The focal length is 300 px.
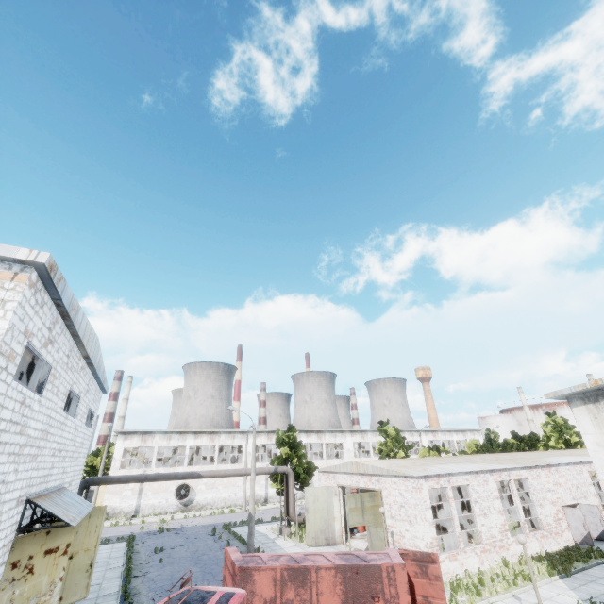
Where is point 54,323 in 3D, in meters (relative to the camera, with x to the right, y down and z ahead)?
(-8.27, 0.71, 10.09)

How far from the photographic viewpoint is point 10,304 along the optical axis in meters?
7.30

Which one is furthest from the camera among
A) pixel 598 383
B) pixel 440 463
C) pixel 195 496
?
pixel 195 496

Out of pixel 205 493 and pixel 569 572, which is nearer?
pixel 569 572

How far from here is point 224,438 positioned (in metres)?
45.3

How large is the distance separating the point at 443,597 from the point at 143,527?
106ft

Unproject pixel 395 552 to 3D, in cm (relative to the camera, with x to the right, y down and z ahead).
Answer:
(336, 896, 1080)

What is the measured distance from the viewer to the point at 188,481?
135 ft

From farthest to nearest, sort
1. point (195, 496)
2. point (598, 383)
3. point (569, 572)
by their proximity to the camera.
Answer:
point (195, 496), point (569, 572), point (598, 383)

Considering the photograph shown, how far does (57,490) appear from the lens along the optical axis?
45.2ft

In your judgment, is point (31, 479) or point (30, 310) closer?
point (30, 310)

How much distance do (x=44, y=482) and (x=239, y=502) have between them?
121 ft

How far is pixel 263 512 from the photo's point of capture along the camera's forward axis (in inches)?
1486

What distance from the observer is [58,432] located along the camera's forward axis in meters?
13.0

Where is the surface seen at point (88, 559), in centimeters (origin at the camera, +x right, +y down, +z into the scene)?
(-1088, 1309, 1538)

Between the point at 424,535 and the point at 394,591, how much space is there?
31.1ft

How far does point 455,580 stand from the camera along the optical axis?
50.6 ft

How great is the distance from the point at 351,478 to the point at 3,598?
19.9m

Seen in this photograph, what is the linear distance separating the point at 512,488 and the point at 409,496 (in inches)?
347

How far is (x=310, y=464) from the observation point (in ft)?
102

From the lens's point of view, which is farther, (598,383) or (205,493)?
(205,493)

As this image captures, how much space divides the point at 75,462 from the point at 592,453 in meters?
24.4

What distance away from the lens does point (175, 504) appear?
39.5 meters
